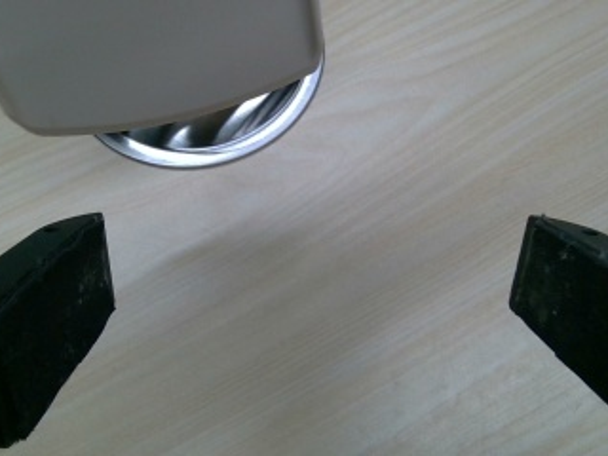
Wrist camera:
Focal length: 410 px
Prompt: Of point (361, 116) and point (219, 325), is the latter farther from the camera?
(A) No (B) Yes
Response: A

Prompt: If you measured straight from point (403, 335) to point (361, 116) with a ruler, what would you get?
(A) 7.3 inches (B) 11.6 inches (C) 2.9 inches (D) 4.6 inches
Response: D

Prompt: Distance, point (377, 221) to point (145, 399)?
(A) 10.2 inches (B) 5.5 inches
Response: B

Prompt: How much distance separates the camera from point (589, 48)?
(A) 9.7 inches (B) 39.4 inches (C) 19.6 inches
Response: A

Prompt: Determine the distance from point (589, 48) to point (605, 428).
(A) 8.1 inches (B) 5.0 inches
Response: A

